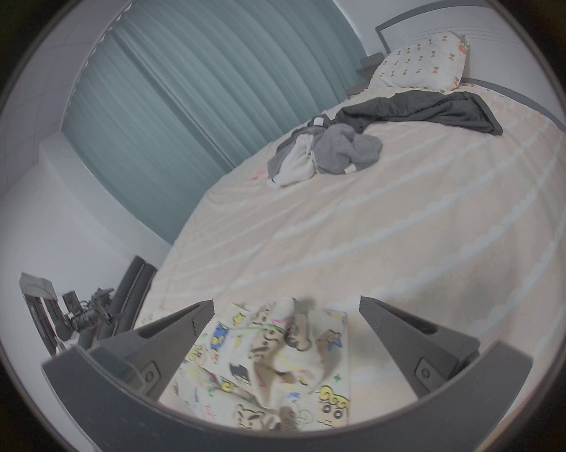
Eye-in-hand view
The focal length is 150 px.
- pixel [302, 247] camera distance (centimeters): 25
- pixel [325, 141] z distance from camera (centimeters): 31
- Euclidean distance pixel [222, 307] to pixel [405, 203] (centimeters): 36
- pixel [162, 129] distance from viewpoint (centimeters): 110
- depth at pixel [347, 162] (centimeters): 29
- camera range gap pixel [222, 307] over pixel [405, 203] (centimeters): 8
